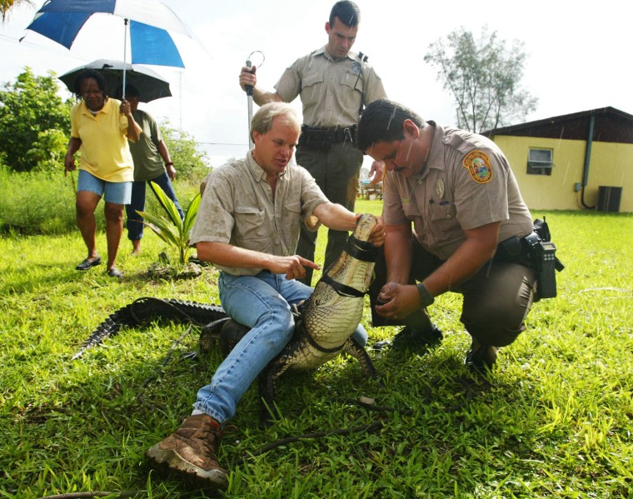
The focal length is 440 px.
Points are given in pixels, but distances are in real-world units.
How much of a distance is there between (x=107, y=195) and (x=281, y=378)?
312 cm

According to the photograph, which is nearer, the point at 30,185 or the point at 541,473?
the point at 541,473

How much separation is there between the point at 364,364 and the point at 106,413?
52.6 inches

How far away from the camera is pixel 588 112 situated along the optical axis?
16.8m

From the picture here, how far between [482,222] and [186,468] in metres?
1.71

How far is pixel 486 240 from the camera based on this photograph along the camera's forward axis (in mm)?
2258

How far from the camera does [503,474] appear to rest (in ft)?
5.74

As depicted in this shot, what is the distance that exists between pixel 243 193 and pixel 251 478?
4.54ft

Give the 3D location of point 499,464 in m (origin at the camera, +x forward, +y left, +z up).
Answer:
(1.80, -0.74, -0.87)

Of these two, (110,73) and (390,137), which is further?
(110,73)

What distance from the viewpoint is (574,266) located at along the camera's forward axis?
18.1 feet

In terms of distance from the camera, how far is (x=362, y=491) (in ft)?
5.43

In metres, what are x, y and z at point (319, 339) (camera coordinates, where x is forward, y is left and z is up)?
(2.14, -0.01, -0.43)

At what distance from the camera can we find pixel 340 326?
212cm

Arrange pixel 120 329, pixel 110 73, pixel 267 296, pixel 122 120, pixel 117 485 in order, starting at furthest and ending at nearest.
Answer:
pixel 110 73, pixel 122 120, pixel 120 329, pixel 267 296, pixel 117 485

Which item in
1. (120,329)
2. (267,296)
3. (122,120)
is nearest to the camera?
(267,296)

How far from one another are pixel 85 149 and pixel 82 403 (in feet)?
9.97

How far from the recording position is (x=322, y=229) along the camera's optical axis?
28.8ft

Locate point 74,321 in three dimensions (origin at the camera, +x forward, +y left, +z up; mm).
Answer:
(3326, 1818, -544)

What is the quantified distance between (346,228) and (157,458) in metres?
1.37

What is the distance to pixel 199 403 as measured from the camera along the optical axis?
1.86 metres

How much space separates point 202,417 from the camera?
5.96 feet

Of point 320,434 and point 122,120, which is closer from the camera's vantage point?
point 320,434
